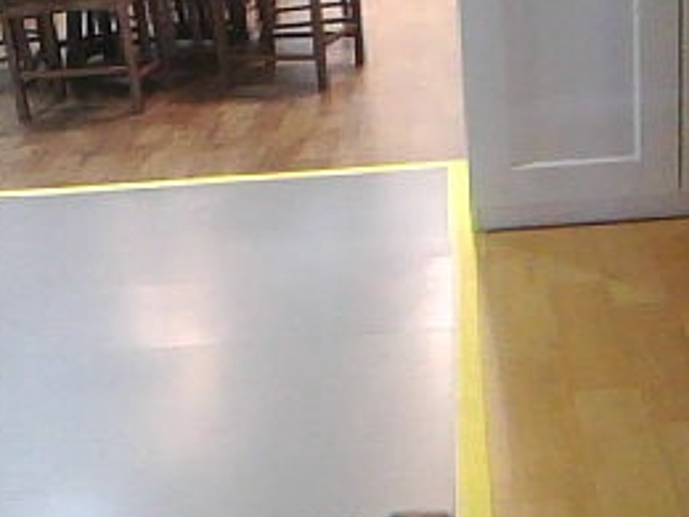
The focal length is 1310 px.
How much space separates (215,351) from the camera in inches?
99.14

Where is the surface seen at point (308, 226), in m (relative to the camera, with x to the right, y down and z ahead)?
(-0.088, -0.078, 3.182)

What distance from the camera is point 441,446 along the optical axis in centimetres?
210.5

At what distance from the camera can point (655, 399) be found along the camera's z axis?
6.861ft

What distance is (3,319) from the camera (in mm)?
2795

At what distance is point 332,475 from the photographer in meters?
2.051

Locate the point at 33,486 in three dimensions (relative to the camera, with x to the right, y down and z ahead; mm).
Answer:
(-497, 364, 2094)

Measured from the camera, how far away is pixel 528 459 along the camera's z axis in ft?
6.451

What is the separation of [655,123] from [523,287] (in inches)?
19.52

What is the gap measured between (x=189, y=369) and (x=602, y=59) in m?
1.081

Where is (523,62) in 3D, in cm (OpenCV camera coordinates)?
(37.9, -41.7, 277.1)

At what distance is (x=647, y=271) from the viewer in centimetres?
255.3

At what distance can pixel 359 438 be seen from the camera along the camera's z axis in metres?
2.152

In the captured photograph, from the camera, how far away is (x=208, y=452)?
6.938 ft
